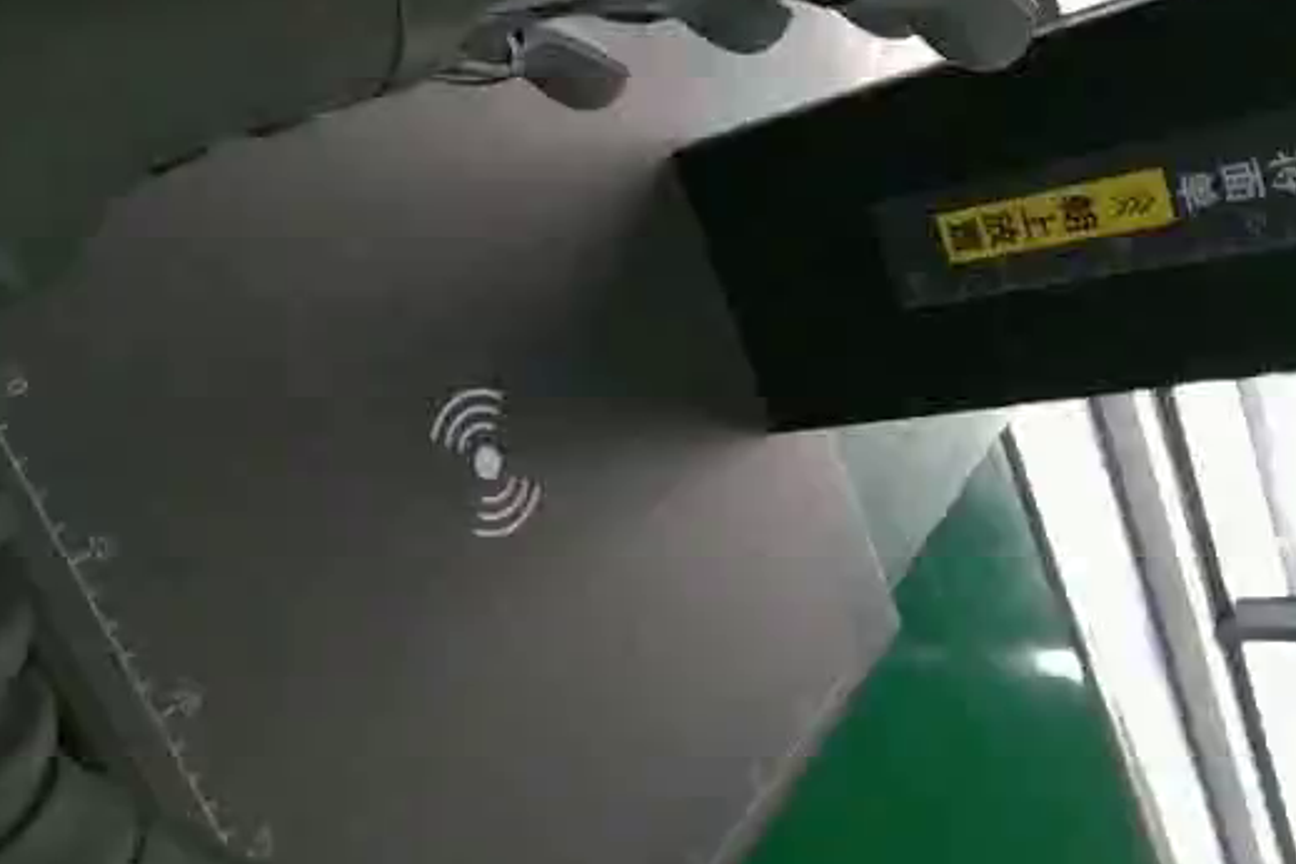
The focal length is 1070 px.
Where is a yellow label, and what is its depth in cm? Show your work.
Position in the image: (1109, 206)
Endpoints: (941, 239), (1169, 195)
Size in the image = √((1169 − 941)² + (239 − 195)²) = 232 px
Actual size ≈ 8.9 cm
Distance from the camera = focal length × actual size ÷ size in the image = 1070 × 8.9 ÷ 232 = 41.0 cm
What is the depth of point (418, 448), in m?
0.353
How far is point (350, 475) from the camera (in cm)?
33.1
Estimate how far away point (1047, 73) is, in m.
0.392
